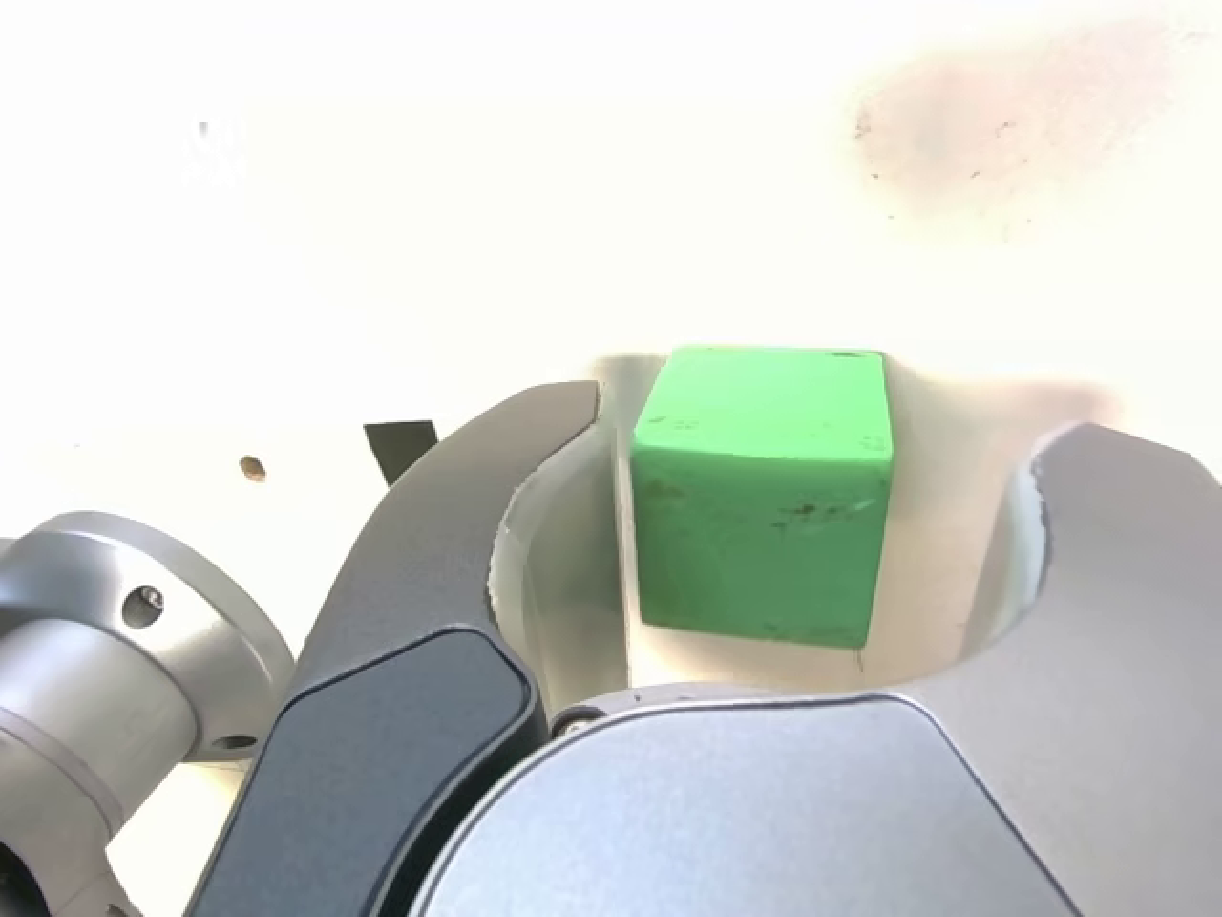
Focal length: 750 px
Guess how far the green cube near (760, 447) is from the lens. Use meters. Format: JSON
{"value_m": 0.103}
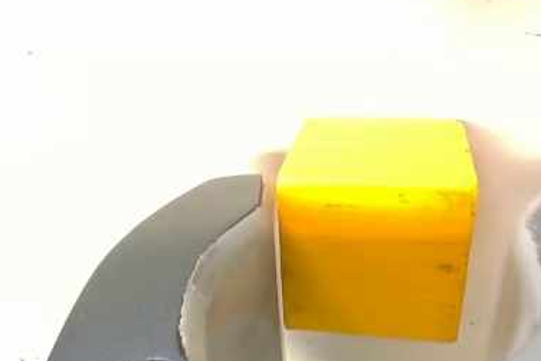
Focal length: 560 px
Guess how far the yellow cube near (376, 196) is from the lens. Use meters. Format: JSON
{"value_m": 0.100}
